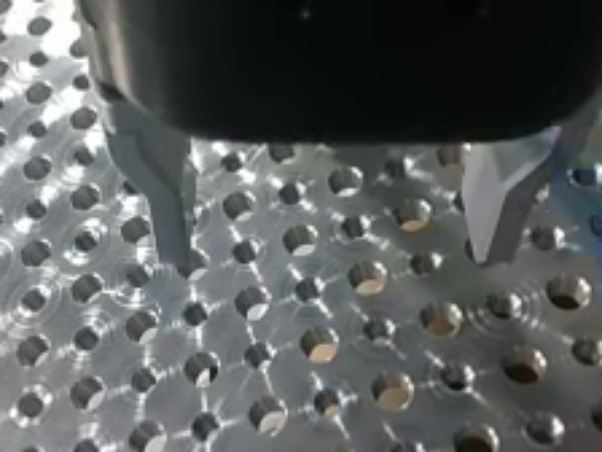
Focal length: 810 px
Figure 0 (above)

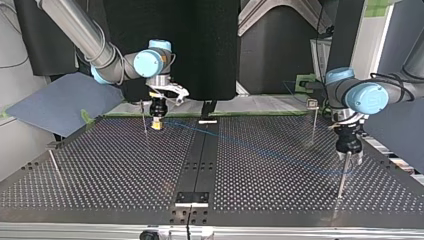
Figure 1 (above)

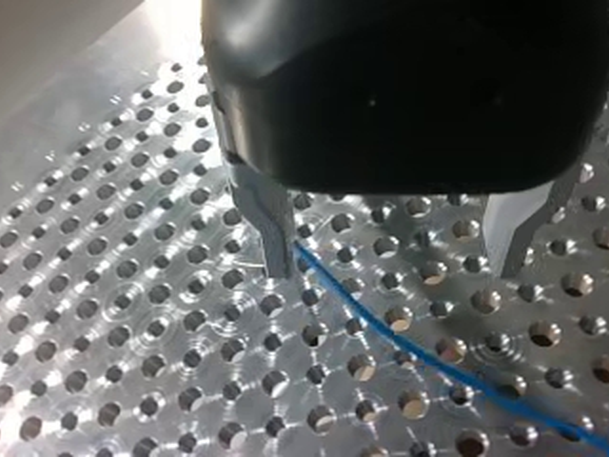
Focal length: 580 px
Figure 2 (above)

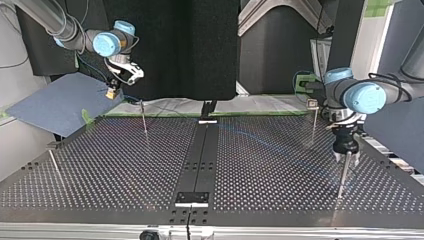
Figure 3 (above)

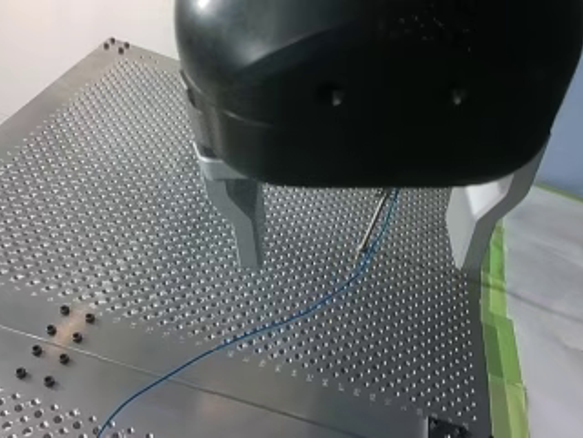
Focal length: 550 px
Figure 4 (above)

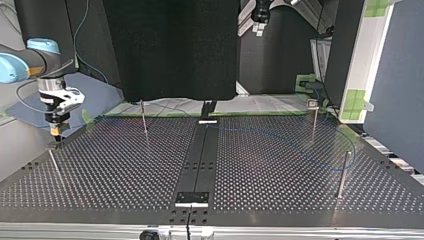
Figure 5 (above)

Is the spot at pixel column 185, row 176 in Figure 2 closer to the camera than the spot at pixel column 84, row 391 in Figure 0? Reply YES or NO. NO
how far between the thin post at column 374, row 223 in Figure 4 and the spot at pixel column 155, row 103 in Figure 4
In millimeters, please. 480 mm
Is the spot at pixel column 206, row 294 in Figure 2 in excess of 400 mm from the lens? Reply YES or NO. NO
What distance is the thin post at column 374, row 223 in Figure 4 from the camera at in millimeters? 835 mm
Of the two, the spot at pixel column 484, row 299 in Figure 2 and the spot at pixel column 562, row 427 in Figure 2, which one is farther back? the spot at pixel column 484, row 299 in Figure 2
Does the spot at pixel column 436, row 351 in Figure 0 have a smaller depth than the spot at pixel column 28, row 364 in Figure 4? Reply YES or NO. YES
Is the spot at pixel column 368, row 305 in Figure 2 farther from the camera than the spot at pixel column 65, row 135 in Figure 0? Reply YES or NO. NO
